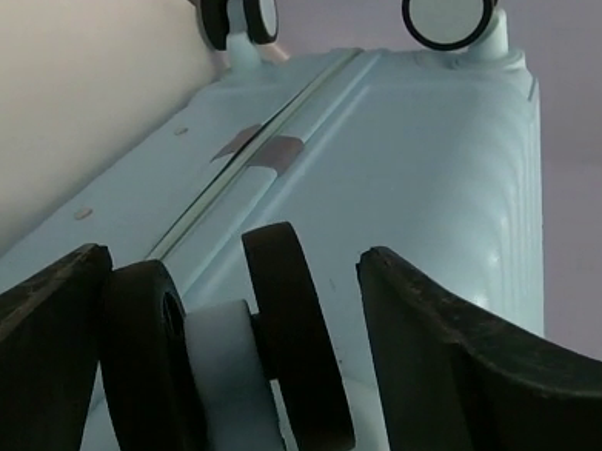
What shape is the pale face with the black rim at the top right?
It is round.
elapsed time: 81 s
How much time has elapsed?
81 seconds have elapsed.
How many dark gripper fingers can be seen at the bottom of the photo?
Two dark gripper fingers can be seen.
Tell me which of the twin wheel at 156,377 and point 564,376 is more distant from the lens.
The twin wheel at 156,377.
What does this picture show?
It shows a pale blue hard-shell suitcase with its wheels towards the camera, and dark gripper fingers near one of the wheels.
